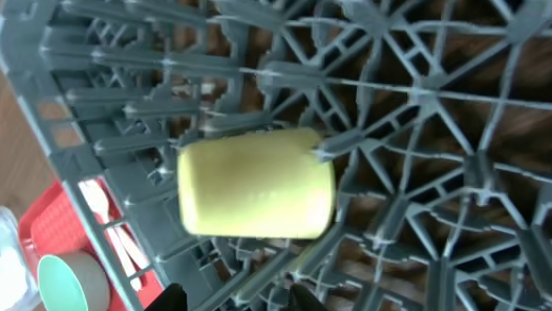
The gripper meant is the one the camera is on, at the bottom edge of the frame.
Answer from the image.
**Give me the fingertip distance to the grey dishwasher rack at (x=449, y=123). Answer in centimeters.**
18.6 centimeters

